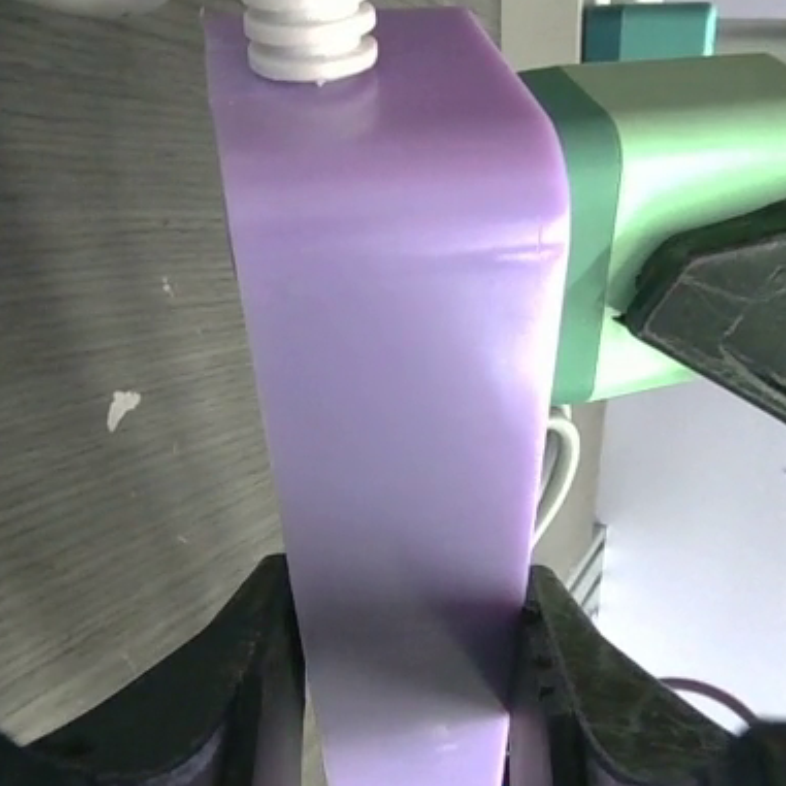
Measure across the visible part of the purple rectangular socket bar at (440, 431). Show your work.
Real size ≈ 2.9 cm
Opposite edges: (270, 456), (544, 416)
Size in pixels = √((544 − 270)² + (456 − 416)²) = 277 px
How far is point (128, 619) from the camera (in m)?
0.19
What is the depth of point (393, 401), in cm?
9.0
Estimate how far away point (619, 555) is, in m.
0.73
